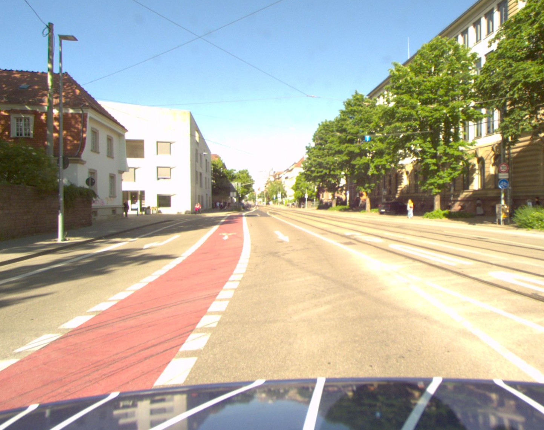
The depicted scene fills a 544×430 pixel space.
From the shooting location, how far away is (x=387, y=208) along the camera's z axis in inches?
1442

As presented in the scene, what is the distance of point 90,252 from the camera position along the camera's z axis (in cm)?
1388

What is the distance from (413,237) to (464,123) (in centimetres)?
1632

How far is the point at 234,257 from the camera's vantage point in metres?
11.1

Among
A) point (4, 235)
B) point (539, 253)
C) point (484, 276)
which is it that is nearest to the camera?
point (484, 276)

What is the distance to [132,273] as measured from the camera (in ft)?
31.1

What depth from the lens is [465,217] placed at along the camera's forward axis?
26.0 meters

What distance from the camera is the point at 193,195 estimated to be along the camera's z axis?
161 ft

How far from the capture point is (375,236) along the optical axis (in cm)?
1548

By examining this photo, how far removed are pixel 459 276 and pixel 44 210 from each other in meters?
19.5

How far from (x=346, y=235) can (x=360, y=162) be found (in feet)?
81.0

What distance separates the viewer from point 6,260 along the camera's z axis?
1214 centimetres

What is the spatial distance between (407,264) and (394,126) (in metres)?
18.3

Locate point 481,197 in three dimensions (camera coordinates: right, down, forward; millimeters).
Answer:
(19101, -1560, 28606)

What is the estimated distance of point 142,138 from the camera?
4713 cm

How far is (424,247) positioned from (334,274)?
17.2 ft

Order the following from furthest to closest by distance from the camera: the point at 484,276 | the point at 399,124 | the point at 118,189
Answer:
the point at 118,189
the point at 399,124
the point at 484,276

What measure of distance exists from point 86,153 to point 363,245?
20597 millimetres

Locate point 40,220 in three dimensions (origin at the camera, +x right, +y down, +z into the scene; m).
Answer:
(-11.05, 0.24, 18.84)

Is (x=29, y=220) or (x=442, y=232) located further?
(x=29, y=220)

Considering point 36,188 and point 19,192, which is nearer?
point 19,192

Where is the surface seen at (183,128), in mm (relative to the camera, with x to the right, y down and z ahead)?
(-11152, -11480, 47318)

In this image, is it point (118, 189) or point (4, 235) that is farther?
point (118, 189)
